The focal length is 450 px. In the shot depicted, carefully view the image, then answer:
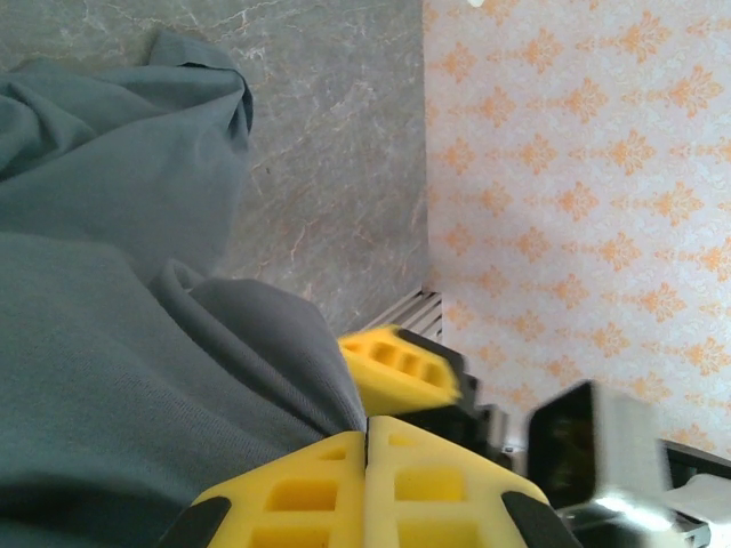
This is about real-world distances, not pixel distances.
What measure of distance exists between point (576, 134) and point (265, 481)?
69.9 cm

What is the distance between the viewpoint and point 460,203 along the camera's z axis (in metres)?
0.762

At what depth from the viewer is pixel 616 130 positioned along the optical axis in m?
0.612

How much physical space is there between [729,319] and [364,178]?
0.529 meters

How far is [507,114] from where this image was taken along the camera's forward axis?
68.2 centimetres

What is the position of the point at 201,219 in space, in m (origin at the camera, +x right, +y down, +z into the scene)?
(-0.118, -0.041, 0.333)

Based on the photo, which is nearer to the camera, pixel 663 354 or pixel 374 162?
pixel 374 162

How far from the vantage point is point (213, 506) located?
61 millimetres

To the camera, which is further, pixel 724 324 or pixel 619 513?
pixel 724 324

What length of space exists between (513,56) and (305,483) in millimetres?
723

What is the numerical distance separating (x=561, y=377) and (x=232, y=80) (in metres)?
0.682

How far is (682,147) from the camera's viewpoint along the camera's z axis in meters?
0.579

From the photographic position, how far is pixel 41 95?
249 millimetres

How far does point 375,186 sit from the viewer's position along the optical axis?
0.596m

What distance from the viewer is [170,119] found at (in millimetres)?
296

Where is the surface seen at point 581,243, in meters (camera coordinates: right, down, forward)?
(0.337, -0.048, 0.679)

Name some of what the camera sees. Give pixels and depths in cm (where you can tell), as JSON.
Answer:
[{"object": "grey marbled table", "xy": [330, 150], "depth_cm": 50.7}, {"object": "wall", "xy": [572, 206], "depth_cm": 67.0}, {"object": "inside-out t-shirt", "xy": [126, 341]}]

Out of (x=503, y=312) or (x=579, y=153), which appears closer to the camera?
(x=579, y=153)
